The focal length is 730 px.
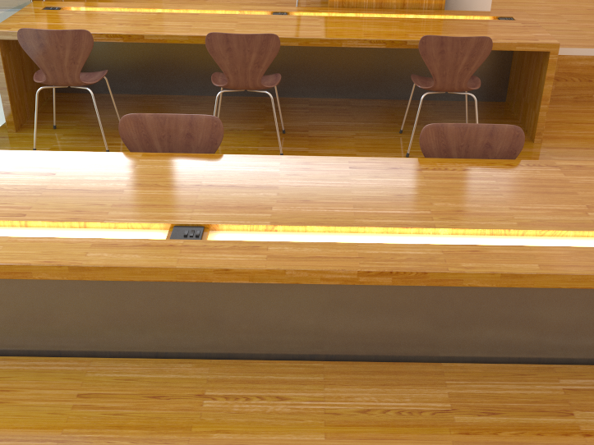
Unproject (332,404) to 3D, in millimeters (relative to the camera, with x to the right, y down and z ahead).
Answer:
(95, 488, 1956)

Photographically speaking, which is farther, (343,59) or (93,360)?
(343,59)

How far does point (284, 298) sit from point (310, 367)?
0.22m

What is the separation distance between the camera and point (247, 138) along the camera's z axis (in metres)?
4.33

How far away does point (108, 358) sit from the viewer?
6.94 ft

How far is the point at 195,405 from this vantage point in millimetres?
1949

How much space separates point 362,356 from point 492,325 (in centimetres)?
38

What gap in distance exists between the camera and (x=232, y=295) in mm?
2025

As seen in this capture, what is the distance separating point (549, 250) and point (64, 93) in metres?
3.85

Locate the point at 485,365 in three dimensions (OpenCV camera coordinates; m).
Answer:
(0.54, 0.41, 2.10)

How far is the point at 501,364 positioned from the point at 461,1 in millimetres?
3646

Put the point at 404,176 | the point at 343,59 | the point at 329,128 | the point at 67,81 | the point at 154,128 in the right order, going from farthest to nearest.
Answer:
the point at 343,59 > the point at 329,128 > the point at 67,81 > the point at 154,128 > the point at 404,176

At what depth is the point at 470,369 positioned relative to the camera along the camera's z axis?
2.08m

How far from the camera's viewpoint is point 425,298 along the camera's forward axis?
6.62 feet

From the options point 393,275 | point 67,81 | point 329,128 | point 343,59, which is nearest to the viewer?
point 393,275

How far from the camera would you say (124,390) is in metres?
2.00

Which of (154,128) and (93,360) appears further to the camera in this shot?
(154,128)

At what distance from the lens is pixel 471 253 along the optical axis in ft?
6.71

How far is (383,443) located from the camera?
1.83m

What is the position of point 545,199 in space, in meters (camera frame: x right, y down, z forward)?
(0.81, -0.08, 2.34)

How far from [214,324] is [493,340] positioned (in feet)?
2.62

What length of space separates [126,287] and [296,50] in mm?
3133

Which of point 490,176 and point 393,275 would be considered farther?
point 490,176
